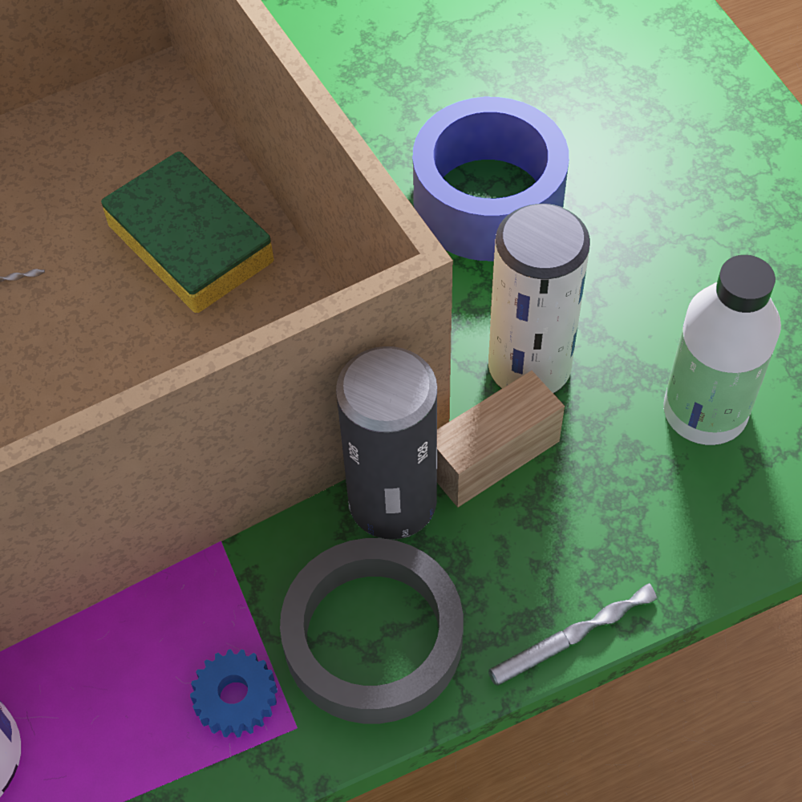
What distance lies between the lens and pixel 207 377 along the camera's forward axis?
2.299 feet

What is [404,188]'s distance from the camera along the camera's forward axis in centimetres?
98.0

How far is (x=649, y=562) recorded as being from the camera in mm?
827

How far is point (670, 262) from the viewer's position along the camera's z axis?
94.2 centimetres

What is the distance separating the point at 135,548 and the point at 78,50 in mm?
407

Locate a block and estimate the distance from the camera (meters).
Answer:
(497, 437), 0.825 meters

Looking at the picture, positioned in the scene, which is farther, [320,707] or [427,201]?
[427,201]

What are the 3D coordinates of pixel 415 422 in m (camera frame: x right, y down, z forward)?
(0.008, 0.011, 0.729)

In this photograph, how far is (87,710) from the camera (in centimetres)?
78.6

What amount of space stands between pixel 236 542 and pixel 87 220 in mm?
271

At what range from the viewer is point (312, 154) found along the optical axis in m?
0.84

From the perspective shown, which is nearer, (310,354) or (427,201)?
(310,354)

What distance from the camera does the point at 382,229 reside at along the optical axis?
30.66 inches

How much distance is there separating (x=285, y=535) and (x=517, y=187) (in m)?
0.31

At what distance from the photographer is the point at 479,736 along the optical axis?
31.27 inches

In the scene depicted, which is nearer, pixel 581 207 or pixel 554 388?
pixel 554 388

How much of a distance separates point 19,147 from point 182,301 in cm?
18.7

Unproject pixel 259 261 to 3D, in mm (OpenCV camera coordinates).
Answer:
(-93, -92, 930)
